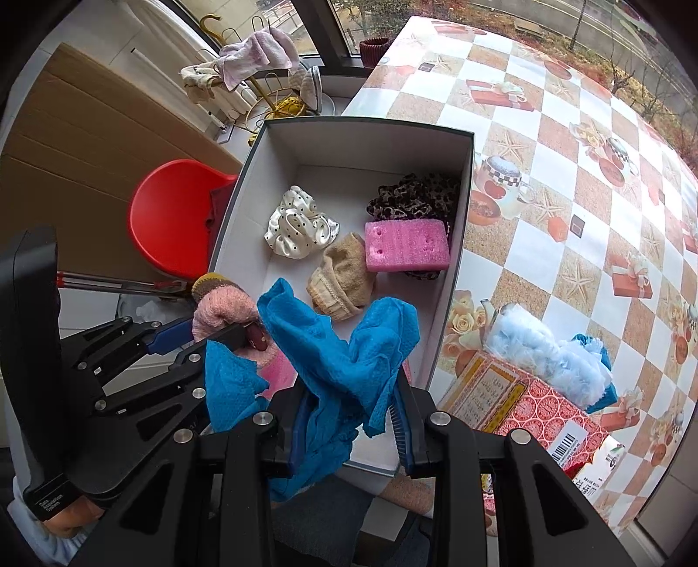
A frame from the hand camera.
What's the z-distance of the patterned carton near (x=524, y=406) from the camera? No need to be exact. 110 mm.
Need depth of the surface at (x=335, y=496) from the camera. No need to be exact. 348 mm.
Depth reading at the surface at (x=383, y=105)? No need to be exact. 295 mm.
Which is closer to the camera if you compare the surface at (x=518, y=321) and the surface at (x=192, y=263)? The surface at (x=518, y=321).
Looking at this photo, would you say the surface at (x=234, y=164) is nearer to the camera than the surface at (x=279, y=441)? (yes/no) No.
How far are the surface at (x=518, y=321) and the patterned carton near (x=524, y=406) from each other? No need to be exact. 119 mm.
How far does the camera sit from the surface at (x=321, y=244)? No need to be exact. 266 mm.
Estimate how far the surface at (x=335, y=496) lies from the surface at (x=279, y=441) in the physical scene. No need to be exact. 391 mm.
